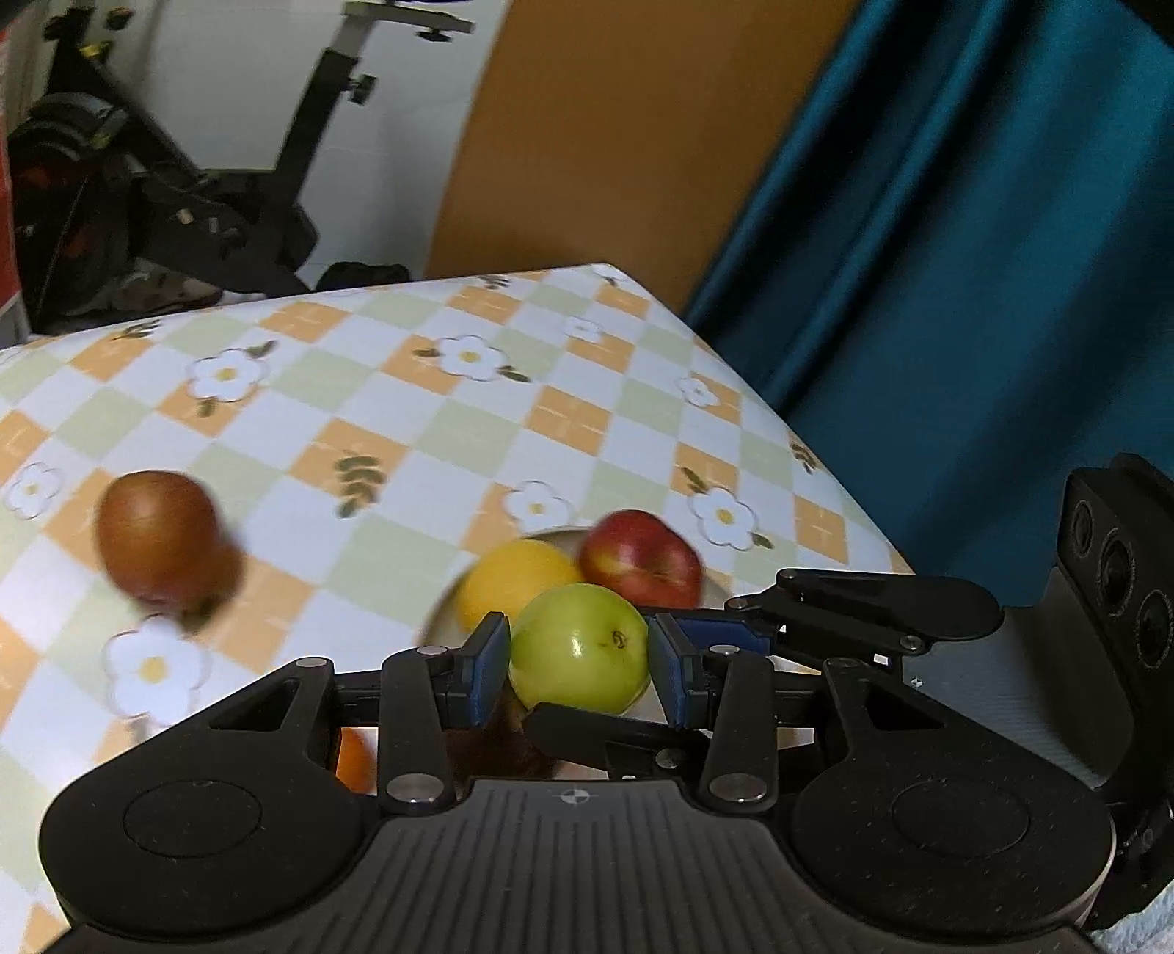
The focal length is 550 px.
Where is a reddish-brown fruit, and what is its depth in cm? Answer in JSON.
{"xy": [156, 528], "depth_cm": 17.4}
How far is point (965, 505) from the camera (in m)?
0.403
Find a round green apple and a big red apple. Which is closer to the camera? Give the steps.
Round green apple: at (580, 641), depth ≈ 14.0 cm
Big red apple: at (629, 555), depth ≈ 24.4 cm
Comparison: 14.0 < 24.4
Closer to the camera: round green apple
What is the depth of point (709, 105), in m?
0.434
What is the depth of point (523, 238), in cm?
54.6
